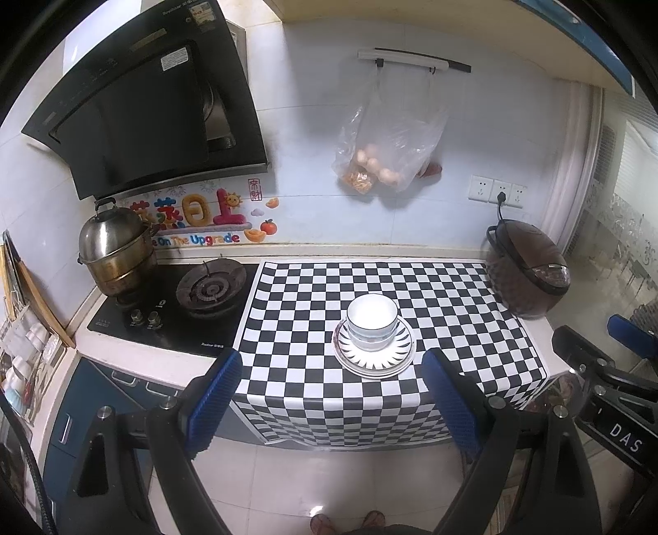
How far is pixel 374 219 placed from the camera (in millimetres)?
816

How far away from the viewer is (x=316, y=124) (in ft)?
2.010

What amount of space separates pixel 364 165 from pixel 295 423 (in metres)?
0.705

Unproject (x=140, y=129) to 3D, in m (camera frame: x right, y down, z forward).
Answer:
(-0.481, -0.379, 0.409)

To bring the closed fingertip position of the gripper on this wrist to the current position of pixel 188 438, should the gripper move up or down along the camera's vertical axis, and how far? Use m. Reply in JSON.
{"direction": "down", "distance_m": 0.020}

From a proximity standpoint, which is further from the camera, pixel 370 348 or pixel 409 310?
pixel 409 310

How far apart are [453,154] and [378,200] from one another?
29.4 centimetres

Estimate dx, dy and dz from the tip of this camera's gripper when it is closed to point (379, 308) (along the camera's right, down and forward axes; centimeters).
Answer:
(10.4, 2.6, 40.0)

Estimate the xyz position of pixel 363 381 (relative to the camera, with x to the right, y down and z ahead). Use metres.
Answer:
(0.073, 0.228, 0.526)

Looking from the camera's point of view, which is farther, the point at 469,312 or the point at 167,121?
the point at 469,312

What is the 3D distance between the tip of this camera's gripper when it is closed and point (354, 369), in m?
0.409

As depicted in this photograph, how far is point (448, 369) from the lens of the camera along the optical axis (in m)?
0.094

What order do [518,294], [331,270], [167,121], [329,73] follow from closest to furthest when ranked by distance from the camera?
[167,121] < [329,73] < [518,294] < [331,270]

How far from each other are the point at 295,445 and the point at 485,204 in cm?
121.5

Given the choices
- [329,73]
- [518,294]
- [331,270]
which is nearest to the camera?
[329,73]

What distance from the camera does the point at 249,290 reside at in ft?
2.448

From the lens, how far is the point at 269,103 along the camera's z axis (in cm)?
56.8

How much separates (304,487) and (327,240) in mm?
1087

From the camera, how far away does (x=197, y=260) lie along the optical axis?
89.4 centimetres

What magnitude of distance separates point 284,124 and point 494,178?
27.55 inches

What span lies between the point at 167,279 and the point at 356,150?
0.793 meters

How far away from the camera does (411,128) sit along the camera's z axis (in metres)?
0.550

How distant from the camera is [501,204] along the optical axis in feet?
2.359

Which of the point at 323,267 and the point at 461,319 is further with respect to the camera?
the point at 323,267

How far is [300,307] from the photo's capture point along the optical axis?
27.93 inches

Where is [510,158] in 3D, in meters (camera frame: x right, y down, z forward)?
(0.607, -0.409, 0.610)

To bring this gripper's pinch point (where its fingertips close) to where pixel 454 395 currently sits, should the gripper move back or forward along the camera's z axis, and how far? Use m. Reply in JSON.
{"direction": "back", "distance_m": 0.048}
